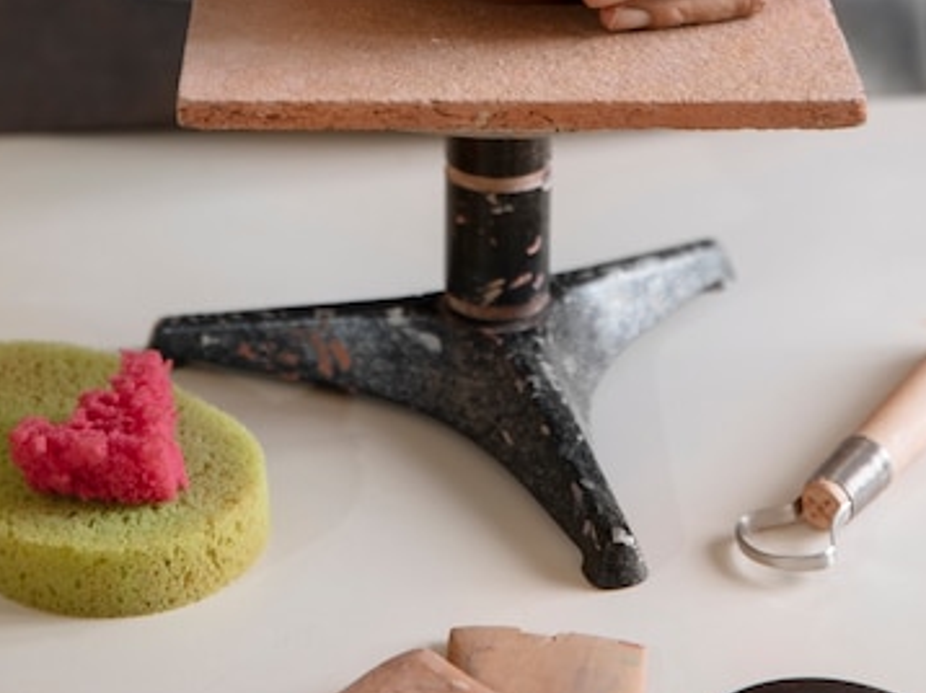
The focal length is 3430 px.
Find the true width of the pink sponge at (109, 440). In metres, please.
around 0.055 m
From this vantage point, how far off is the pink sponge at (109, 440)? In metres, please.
around 1.158 m
